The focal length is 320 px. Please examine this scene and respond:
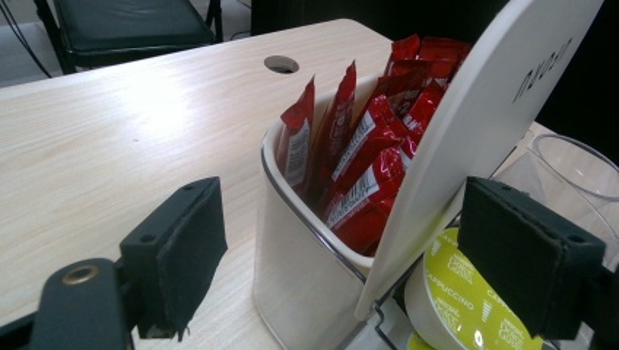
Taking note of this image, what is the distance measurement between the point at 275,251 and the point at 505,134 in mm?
100

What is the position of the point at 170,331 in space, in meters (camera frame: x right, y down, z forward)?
(-0.029, 0.033, 0.066)

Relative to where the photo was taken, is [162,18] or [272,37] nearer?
[272,37]

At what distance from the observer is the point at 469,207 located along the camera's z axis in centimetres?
8.5

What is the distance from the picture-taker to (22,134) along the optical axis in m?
0.273

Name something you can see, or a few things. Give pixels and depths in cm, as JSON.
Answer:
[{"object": "lid", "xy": [482, 110], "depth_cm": 6.4}, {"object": "capsule", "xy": [467, 299], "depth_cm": 11.8}, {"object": "red sachets", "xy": [365, 146], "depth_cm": 12.9}]

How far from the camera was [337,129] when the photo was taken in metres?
0.136

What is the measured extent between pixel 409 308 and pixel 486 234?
0.226ft

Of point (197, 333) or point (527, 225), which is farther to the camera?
point (197, 333)

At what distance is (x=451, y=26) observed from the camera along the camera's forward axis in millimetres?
814

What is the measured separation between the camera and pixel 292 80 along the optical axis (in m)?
0.415

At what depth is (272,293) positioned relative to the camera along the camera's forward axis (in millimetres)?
171

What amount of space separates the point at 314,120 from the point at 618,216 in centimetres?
29.1

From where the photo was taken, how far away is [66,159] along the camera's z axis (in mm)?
265

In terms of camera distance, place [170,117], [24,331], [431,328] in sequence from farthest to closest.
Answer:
[170,117] → [431,328] → [24,331]

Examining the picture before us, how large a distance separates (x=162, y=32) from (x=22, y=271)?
82.3cm

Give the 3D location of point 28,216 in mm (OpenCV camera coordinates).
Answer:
(-201, 30, 226)

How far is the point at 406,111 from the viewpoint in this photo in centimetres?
17.0
